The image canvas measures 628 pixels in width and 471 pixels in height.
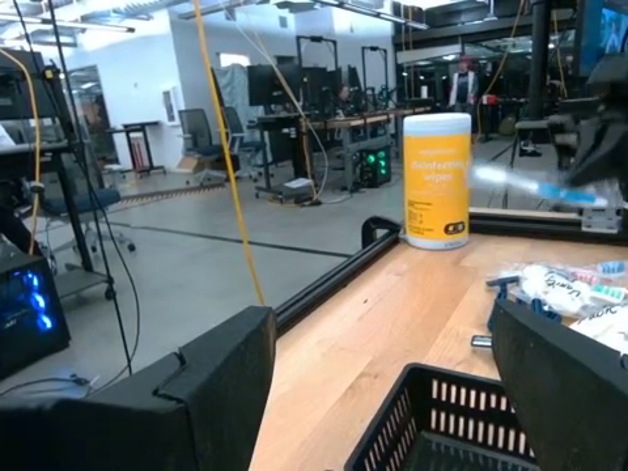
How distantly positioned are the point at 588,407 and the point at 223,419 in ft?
0.200

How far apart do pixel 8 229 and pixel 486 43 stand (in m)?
5.222

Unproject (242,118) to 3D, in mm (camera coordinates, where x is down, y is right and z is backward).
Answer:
(-1565, -942, -5755)

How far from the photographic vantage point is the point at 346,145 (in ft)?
16.093

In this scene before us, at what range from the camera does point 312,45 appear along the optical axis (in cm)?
567.3

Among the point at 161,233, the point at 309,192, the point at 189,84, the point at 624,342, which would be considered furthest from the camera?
the point at 189,84

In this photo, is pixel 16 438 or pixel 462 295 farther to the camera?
pixel 462 295

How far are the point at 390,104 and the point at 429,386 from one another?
5723 mm

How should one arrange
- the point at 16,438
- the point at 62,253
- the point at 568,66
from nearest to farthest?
the point at 16,438
the point at 568,66
the point at 62,253

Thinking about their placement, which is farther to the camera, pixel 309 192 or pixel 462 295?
pixel 309 192

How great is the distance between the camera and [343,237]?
3.523 meters

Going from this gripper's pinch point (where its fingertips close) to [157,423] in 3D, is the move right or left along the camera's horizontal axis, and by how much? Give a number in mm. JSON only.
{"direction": "left", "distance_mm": 37}

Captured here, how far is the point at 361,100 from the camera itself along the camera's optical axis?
17.624ft

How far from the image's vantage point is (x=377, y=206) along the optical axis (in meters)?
4.359

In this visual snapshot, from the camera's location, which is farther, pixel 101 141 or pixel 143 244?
pixel 101 141

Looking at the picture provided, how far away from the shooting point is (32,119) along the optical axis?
242.1 cm

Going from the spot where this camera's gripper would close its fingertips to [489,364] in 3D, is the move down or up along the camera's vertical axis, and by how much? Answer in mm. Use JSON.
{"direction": "down", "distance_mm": 101}

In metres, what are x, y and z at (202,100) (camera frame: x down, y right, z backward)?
(-2.027, -1.662, -6.478)

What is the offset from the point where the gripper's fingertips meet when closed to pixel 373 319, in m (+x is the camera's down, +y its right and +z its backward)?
(0.079, 0.052, -0.384)

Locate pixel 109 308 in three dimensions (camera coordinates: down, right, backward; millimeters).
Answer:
(445, -1248, -2670)

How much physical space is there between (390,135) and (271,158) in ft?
5.129

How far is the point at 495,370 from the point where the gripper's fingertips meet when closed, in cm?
32.4

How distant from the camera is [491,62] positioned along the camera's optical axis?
507.5cm

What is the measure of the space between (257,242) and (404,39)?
146.25 inches

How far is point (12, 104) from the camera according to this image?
231.4cm

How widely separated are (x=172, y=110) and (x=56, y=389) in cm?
521.5

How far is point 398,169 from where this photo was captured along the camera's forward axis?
18.579ft
